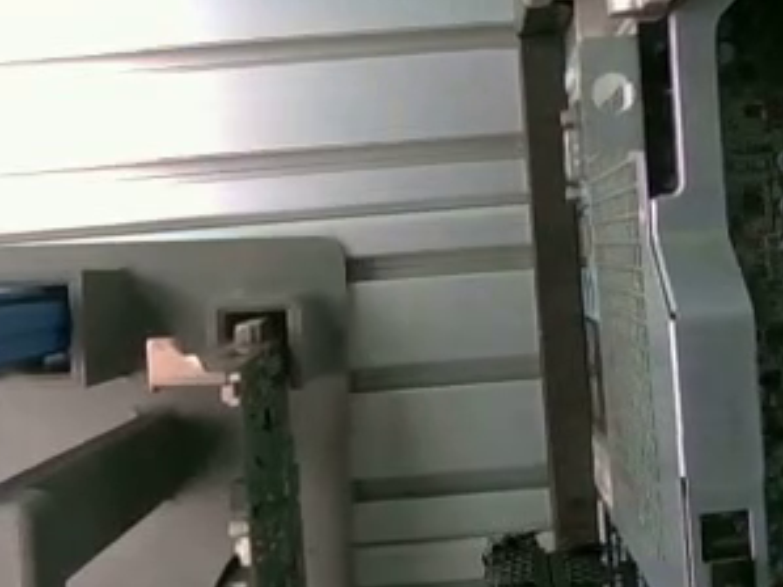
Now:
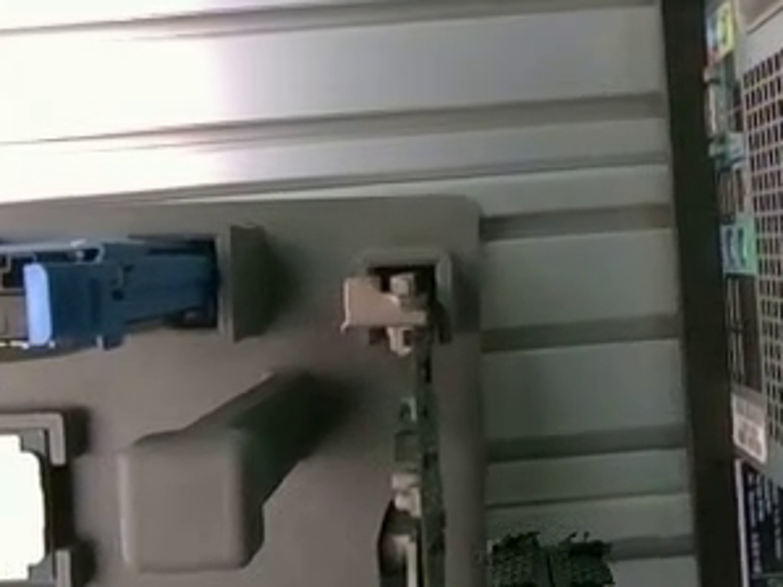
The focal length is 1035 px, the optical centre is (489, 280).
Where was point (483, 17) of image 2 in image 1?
[349, 59]
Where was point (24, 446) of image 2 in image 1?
out of view
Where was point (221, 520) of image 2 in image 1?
[11, 582]
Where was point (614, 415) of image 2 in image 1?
[481, 455]
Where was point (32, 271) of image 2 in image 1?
out of view
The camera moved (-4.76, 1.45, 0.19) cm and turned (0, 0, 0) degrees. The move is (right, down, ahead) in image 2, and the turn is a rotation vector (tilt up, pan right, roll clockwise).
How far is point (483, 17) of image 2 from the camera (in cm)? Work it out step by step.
Match in image 1: (349, 59)
Lens distortion: small
Corrected for the turn = (349, 59) rotated by (0, 0, 0) degrees = (349, 59)
Parallax in x = 349 - 483 = -134 px
Pixels from centre = 349 - 489 = -140 px
Depth = (focal length × move right - pixels from centre × move ahead) / parallax = (1035 × (-4.76) - (-140) × 0.19) / (-134) = (-4926.6 - (-26.6)) / (-134) = -4900 / (-134) = 36.6 cm
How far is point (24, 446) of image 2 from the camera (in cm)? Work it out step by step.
Match in image 1: out of view, so can't triangulate
Depth by eye ≈ 34.9 cm
